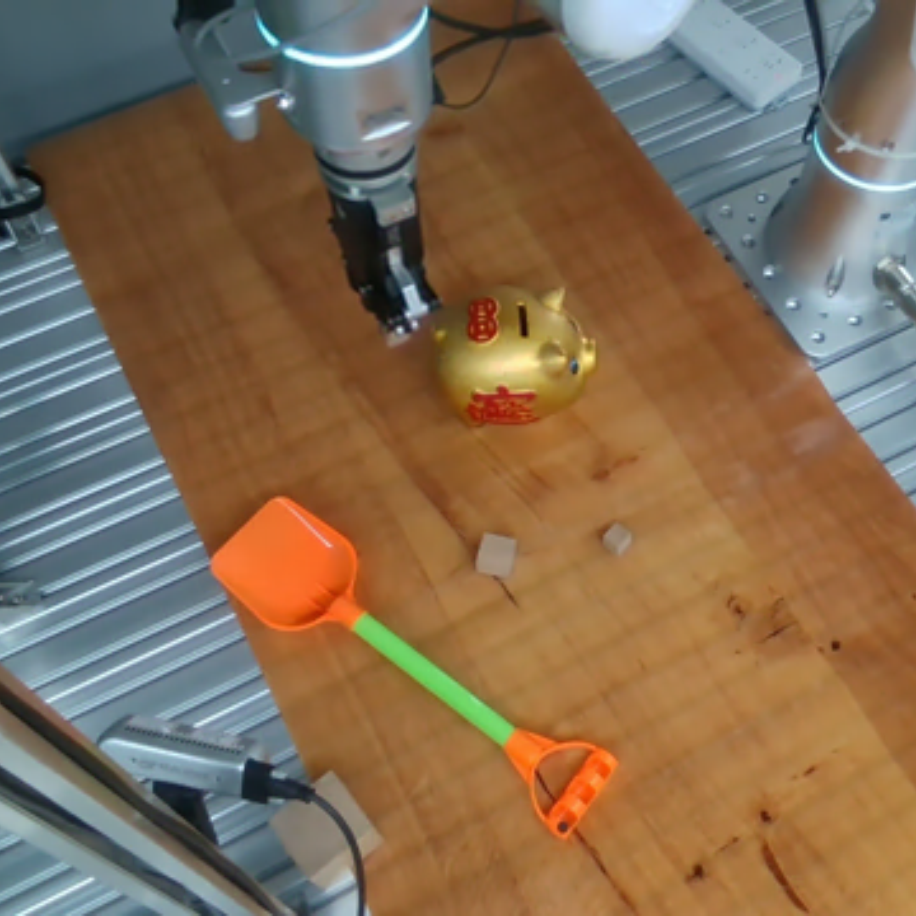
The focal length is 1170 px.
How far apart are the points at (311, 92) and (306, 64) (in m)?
0.017
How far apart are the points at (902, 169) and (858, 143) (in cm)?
4.7
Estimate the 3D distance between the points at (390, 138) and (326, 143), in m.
0.040
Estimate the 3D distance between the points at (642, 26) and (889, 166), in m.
0.473
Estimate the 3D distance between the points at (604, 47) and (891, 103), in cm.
43.3
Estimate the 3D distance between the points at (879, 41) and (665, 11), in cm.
37.9
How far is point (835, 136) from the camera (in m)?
1.063
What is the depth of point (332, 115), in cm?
71.4
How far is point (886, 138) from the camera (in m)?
1.027
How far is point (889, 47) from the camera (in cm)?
95.6
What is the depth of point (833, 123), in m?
1.059
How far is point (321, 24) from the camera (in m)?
0.656
